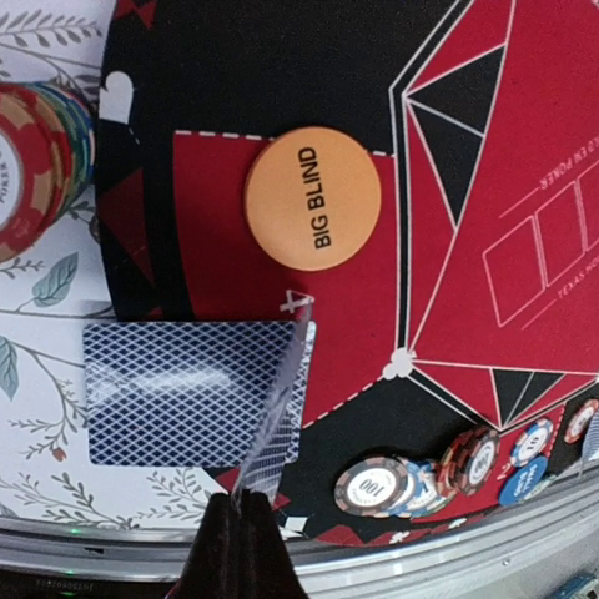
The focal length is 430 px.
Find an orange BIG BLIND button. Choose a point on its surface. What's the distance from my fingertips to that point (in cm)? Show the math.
Where the fingertips would meet: pixel (238, 509), depth ≈ 9.4 cm
Orange BIG BLIND button: pixel (313, 194), depth ≈ 13.5 cm
Ahead = object depth - fingertip depth = 13.5 - 9.4 = 4.1 cm
Right of the fingertips ≈ 2.5 cm
Down from the fingertips ≈ -8.5 cm
Distance = √(ahead² + right² + down²) = √(4.1² + 2.5² + (-8.5)²) = 9.8 cm
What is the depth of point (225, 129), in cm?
12.5
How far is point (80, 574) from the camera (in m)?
0.20
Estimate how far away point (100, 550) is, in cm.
21.6
